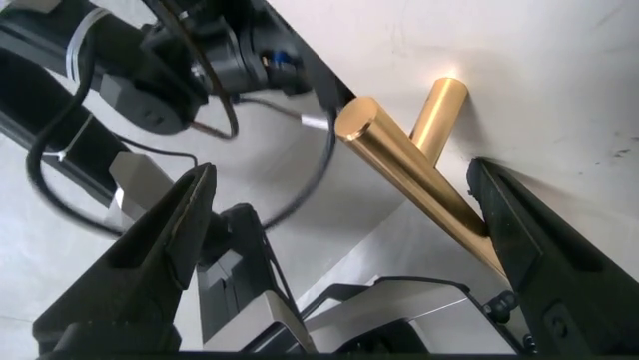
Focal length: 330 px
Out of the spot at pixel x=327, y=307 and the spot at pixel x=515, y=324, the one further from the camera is the spot at pixel x=327, y=307.
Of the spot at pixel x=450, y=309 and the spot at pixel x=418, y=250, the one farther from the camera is the spot at pixel x=418, y=250.
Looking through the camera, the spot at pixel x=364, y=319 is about 728 mm away.
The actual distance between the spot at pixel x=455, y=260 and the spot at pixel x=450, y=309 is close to 117 mm.
